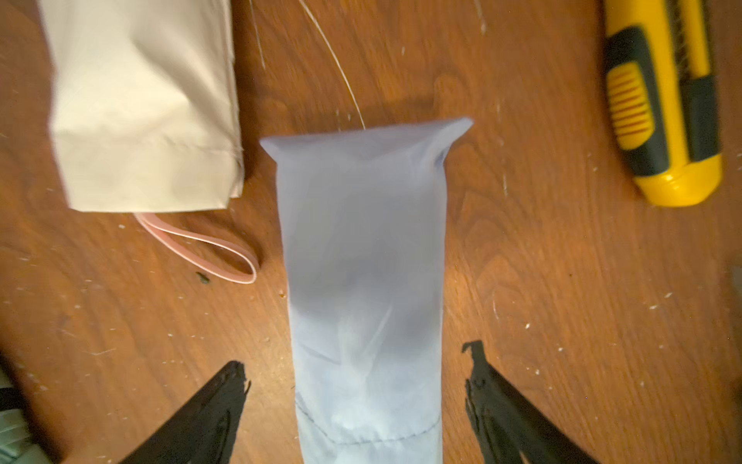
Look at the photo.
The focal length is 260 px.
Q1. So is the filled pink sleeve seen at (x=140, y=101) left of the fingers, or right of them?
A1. Left

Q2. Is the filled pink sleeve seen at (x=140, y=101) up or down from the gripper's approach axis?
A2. Up

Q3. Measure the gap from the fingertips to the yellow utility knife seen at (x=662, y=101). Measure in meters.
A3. 0.162 m

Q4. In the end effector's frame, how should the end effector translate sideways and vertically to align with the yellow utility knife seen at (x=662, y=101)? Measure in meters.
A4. 0.126 m right, then 0.084 m up

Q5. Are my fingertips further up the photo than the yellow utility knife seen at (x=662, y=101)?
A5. No

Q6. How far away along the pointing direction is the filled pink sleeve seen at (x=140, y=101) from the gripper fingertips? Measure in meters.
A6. 0.047 m

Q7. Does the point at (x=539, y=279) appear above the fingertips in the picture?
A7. Yes

